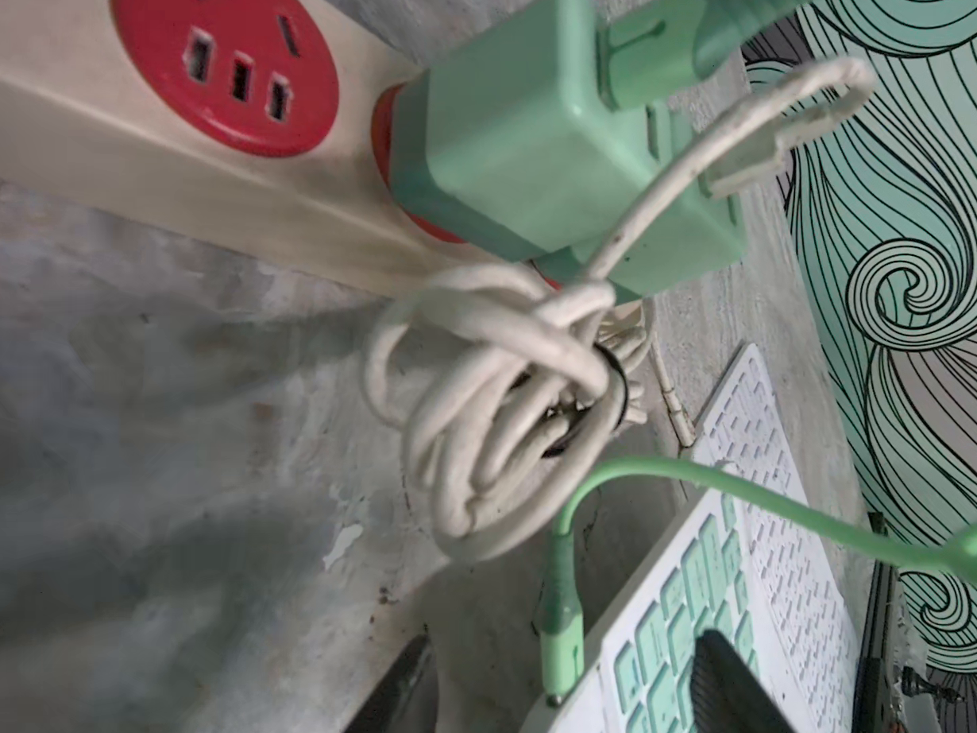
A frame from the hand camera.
If this photo were cropped to just its left half, would most of the power strip near <62, 97> survive the crop?
Yes.
Suppose the green plug near <561, 641> is dragged straight away from the power strip near <62, 97>. Which way does it move in the camera's view, right or left?
Right.
Using a depth slice that isolates whichever of the power strip near <62, 97> and the green plug near <561, 641> is nearer, would the slice exclude the green plug near <561, 641>?
Yes.
If the camera were focused on the power strip near <62, 97>, would switching to the green plug near <561, 641> mean focusing farther away?
Yes.
